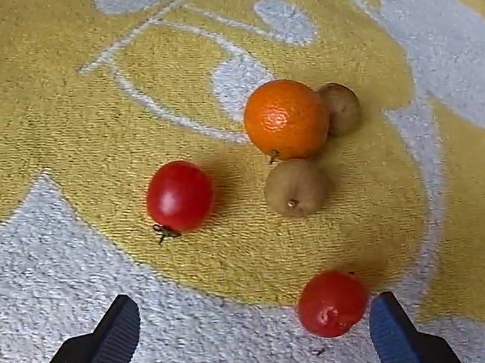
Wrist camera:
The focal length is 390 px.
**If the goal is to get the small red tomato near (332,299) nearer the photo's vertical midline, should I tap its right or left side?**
right

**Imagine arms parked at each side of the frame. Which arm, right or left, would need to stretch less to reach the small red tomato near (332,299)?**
right

